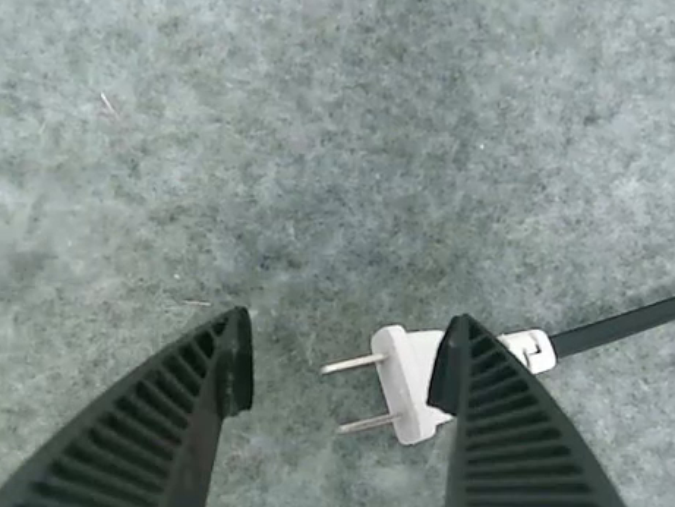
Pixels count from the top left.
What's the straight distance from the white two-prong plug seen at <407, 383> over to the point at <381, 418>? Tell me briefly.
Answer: I'd say 0.015 metres.
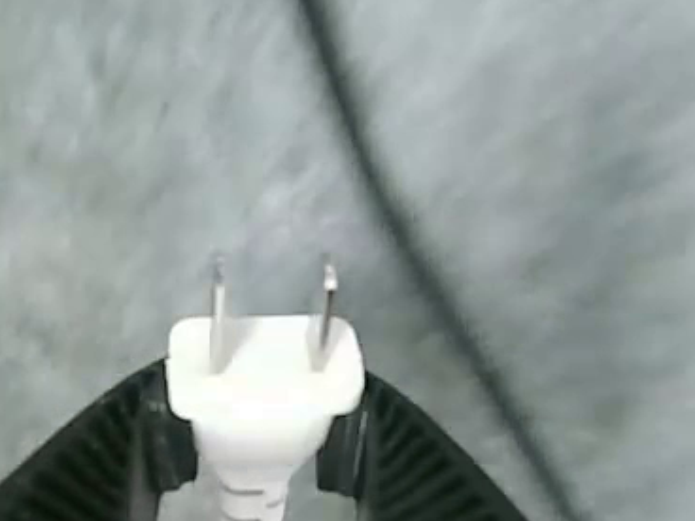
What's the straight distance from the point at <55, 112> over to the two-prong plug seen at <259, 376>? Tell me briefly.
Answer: I'd say 0.066 metres.
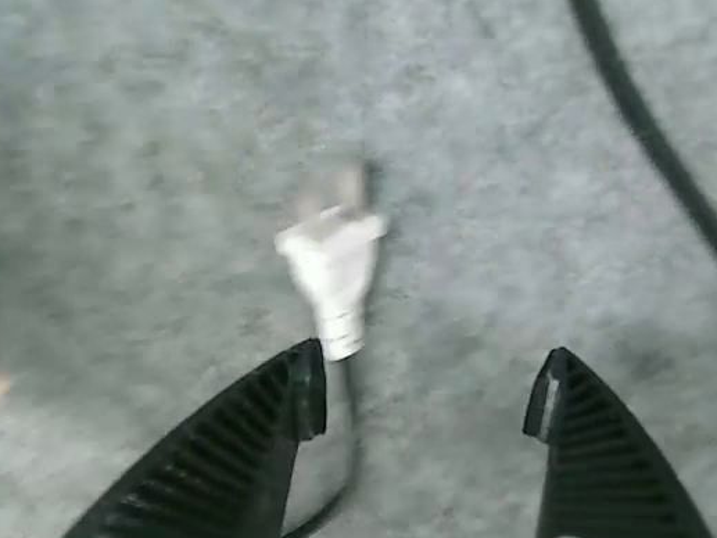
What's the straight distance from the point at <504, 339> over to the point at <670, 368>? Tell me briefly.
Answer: I'd say 0.044 metres.
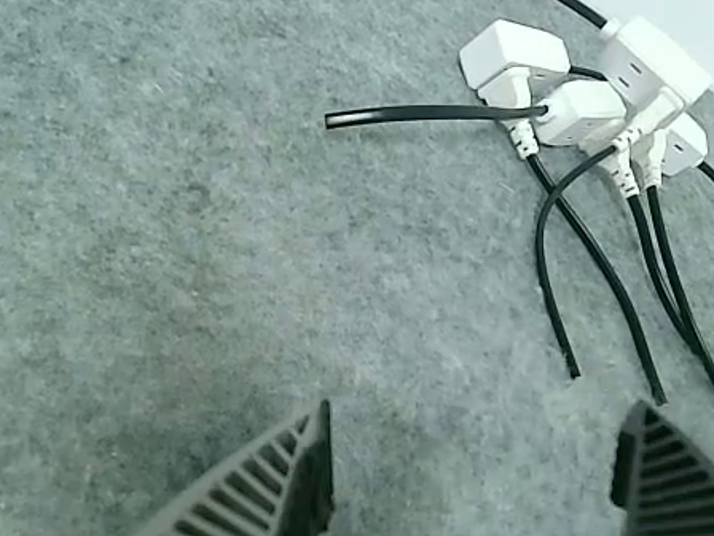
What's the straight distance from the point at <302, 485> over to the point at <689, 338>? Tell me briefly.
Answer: I'd say 0.290 metres.
